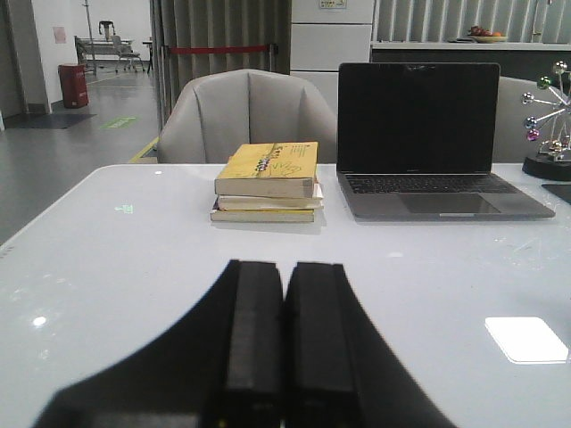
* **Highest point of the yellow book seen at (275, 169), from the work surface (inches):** 2.8
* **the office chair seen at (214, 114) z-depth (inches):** 45.1
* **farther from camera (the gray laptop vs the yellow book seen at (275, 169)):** gray laptop
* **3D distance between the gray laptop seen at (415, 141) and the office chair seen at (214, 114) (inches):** 21.5
